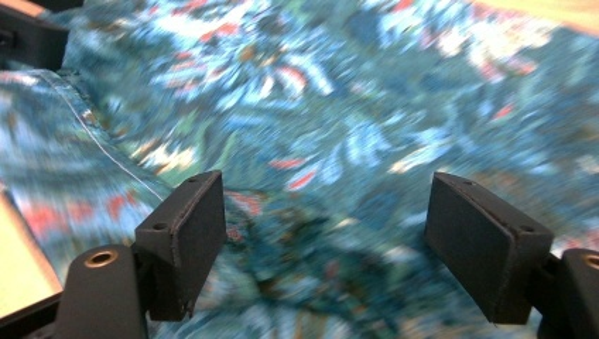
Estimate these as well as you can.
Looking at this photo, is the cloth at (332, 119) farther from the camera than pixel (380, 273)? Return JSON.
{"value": true}
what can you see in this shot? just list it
floral fabric, black gripper fingers, tan surface
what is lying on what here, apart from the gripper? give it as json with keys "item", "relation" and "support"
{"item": "patterned fabric", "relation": "on", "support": "light tan surface"}
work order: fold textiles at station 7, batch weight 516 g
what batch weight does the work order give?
516 g
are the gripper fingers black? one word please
yes
